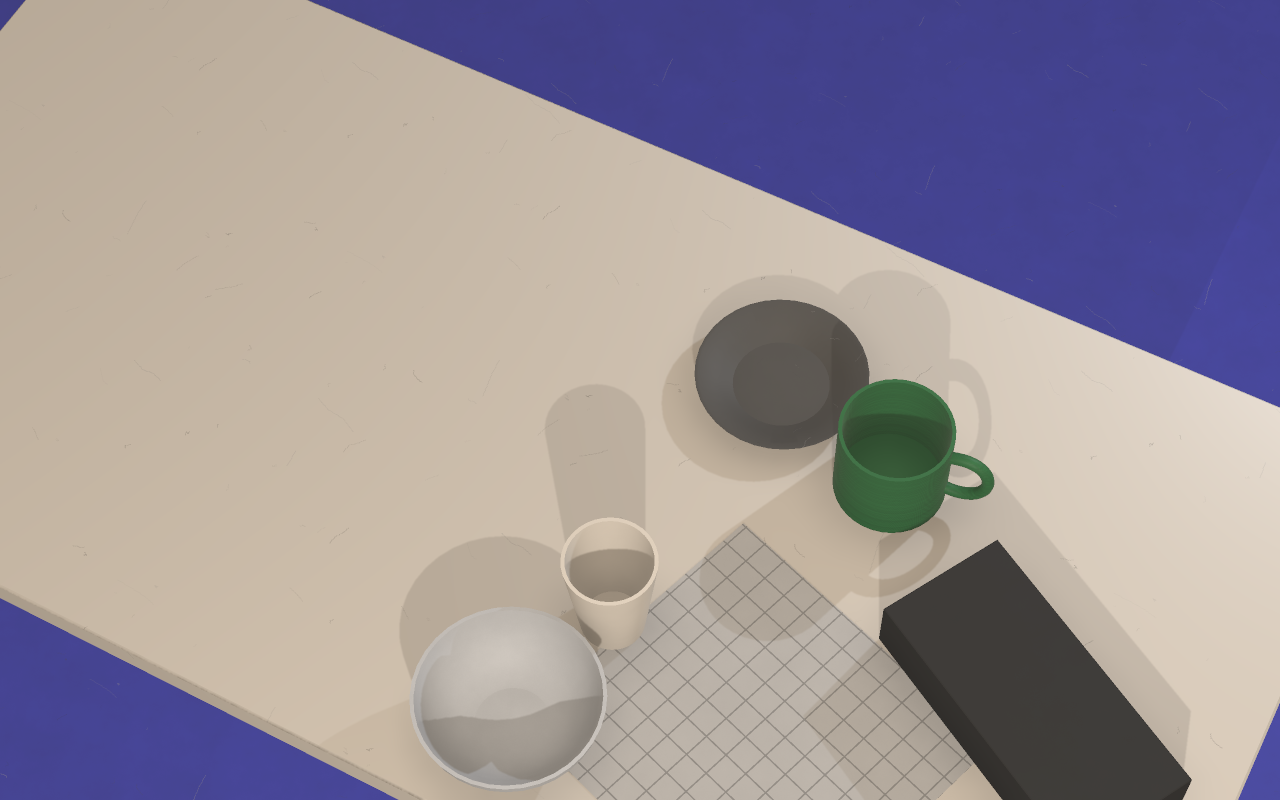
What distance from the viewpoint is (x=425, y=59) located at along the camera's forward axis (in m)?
2.242

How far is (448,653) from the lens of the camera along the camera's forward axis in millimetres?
1908

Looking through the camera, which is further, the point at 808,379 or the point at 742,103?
the point at 742,103

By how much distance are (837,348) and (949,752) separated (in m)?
0.360

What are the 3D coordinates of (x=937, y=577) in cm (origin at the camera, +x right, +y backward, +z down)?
(22.8, -191.4, 13.6)

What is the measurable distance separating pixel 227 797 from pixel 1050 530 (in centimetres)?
114.4

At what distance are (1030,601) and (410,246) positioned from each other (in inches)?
24.30

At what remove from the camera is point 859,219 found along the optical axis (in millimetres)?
3136

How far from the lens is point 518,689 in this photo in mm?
1926

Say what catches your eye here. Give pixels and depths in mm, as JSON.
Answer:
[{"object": "mug", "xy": [899, 457], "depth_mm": 2025}, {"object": "cup", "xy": [610, 576], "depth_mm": 1950}]

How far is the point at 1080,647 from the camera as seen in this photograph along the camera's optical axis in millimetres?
1883

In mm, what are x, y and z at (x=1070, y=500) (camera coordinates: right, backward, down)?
(345, -2008, 81)

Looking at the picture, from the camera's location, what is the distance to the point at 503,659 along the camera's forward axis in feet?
6.328

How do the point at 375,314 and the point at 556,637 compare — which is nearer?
the point at 556,637

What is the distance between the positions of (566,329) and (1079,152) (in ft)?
4.191

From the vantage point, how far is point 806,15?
3301mm

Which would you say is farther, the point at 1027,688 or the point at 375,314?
the point at 375,314

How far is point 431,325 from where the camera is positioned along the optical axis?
2.100m
